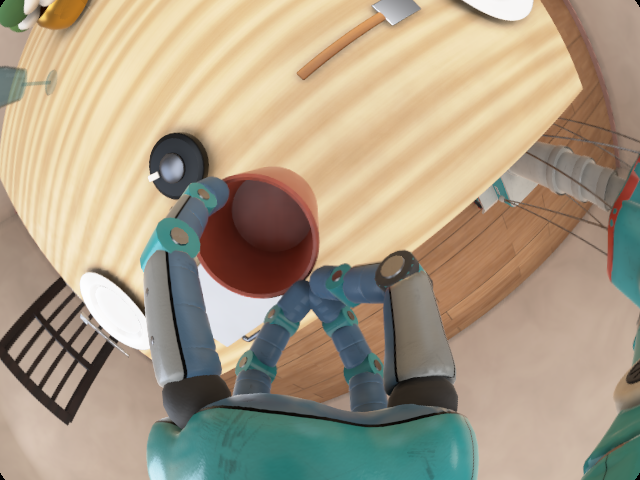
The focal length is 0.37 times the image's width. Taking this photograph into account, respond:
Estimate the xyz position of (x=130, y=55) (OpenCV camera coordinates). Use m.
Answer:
(-0.274, -0.266, 0.190)

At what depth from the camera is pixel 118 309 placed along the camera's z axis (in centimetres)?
39.9

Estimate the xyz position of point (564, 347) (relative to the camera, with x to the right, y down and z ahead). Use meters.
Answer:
(1.502, 0.661, 0.796)

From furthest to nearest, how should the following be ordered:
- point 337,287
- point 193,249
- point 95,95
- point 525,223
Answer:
point 525,223, point 95,95, point 337,287, point 193,249

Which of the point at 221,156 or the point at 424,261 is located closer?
the point at 221,156

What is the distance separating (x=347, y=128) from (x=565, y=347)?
1.75 meters

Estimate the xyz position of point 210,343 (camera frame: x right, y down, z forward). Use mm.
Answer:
(-24, 23, 46)

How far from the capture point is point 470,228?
1143 millimetres

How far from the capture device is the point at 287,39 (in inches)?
8.21

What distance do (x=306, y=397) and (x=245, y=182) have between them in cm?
233.5

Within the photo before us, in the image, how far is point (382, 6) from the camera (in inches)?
7.10

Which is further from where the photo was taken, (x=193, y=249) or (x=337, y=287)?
(x=337, y=287)

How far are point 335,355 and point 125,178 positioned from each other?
1664 mm

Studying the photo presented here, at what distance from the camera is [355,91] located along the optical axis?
0.24 m

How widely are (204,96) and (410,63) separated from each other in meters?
0.26

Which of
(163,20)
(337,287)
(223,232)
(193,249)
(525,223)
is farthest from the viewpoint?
(525,223)

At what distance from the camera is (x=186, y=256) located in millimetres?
56

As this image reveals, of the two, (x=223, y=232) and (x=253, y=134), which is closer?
(x=223, y=232)

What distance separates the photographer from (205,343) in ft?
0.15

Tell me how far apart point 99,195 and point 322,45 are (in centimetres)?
42.1

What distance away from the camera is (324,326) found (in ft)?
0.37

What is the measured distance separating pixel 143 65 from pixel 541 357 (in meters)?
2.02

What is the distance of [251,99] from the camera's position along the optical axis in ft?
0.79
